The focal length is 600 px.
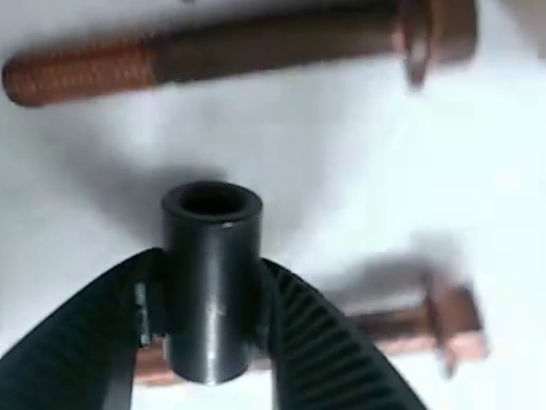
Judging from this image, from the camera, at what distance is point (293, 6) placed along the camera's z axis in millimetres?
100

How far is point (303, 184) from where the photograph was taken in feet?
0.390

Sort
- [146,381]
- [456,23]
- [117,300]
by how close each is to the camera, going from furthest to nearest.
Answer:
[146,381], [117,300], [456,23]

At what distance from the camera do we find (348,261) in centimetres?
12.8

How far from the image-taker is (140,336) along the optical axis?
0.115 metres

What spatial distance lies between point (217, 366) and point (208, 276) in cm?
2.1

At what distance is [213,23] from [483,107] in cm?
5.0

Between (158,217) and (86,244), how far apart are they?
0.018m

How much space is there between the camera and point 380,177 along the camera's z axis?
118 mm

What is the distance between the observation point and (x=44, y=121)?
11.3 centimetres

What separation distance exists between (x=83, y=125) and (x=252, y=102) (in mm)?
33

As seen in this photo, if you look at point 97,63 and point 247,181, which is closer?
point 97,63

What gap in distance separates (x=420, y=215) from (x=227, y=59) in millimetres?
52

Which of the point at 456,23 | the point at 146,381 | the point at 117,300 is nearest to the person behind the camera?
the point at 456,23

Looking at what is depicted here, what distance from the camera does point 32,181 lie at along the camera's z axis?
0.119m

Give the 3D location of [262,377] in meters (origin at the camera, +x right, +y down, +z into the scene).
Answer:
(-0.003, 0.041, 0.147)

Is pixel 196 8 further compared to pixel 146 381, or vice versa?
pixel 146 381

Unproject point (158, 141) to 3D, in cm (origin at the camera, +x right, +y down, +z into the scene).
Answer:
(-2.2, -1.2, 11.5)

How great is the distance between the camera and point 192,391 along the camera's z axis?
15.0 cm

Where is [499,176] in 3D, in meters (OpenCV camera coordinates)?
(0.043, -0.006, 0.118)

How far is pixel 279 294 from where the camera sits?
114mm

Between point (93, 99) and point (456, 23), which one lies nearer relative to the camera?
point (456, 23)

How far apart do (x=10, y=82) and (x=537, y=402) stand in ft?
0.444
